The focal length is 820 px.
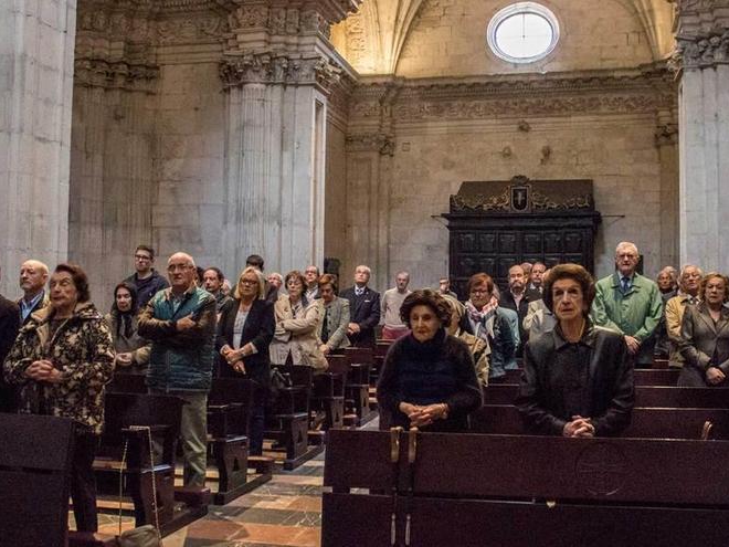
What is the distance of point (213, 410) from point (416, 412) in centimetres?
324

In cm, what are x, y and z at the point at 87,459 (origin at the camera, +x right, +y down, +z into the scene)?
(-175, 117, 520)

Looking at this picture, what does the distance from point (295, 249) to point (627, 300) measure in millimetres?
10151

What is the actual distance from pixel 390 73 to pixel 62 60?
52.9 feet

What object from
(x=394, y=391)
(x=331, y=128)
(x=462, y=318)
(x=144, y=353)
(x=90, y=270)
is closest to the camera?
(x=394, y=391)

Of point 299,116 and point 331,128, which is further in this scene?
point 331,128

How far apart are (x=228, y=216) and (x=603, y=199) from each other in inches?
441

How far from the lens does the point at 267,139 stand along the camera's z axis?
1688 centimetres

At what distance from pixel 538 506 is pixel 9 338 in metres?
3.50

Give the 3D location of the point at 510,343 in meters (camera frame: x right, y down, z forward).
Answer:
(1.36, 0.65, 7.61)

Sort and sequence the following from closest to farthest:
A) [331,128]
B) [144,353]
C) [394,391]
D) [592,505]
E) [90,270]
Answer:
[592,505] → [394,391] → [144,353] → [90,270] → [331,128]

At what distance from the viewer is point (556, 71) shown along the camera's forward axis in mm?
23336

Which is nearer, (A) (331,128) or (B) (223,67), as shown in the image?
(B) (223,67)

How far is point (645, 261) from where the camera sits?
74.4 ft

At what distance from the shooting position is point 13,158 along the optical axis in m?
8.25

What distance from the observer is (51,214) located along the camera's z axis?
8664 millimetres

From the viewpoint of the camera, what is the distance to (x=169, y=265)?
6.88 meters

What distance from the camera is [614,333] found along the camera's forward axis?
4.29 meters

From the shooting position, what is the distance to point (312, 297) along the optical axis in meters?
11.0

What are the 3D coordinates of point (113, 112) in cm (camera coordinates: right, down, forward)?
(-535, -343, 1751)

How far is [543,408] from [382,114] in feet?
67.2

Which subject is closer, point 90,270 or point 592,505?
point 592,505

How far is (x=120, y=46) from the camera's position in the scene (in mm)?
17414
